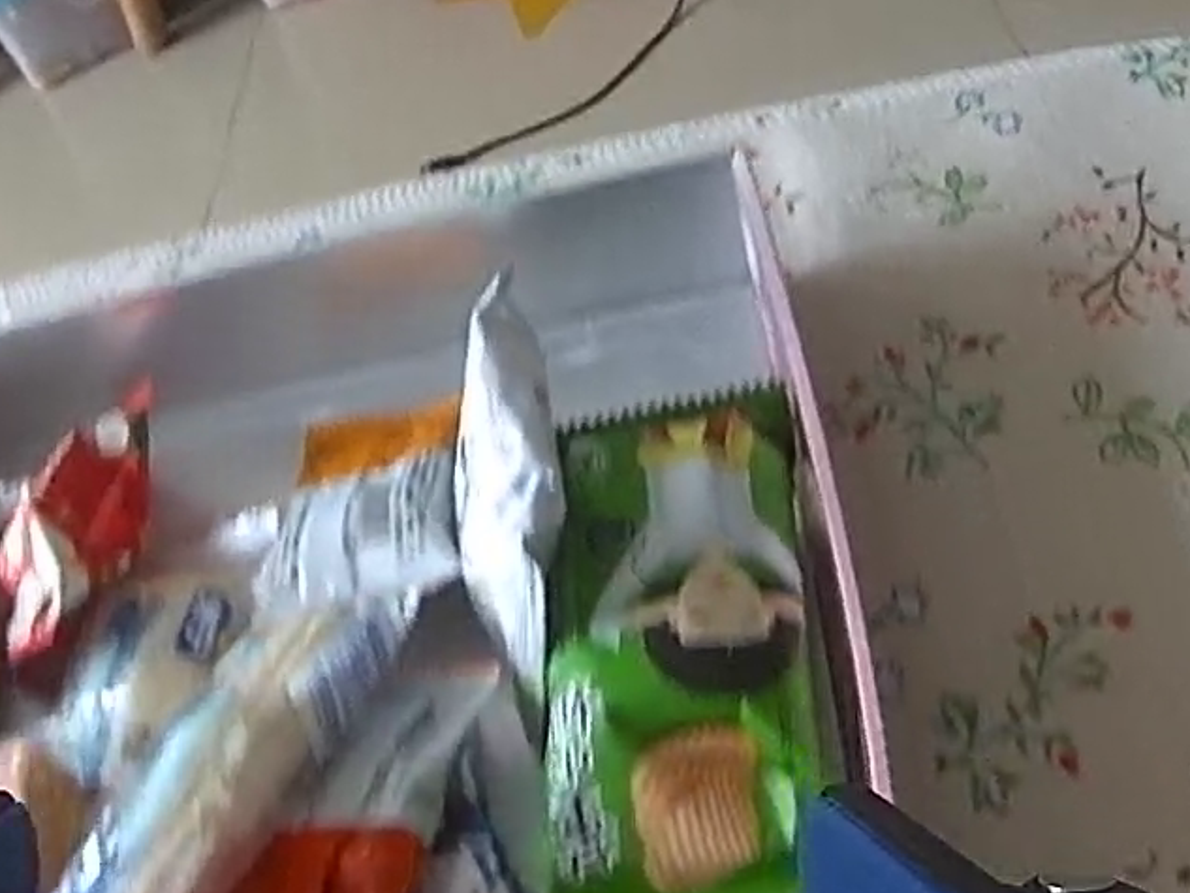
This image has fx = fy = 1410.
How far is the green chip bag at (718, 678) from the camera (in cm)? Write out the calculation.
Actual size ≈ 4.4 cm
Opposite edges: (547, 687), (812, 674)
Size in the image = √((812 − 547)² + (687 − 674)²) = 265 px
Depth = focal length × actual size ÷ size in the image = 1410 × 4.4 ÷ 265 = 23.4 cm
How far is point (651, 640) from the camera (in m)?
0.230
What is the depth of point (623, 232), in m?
0.315
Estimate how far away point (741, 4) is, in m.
0.892
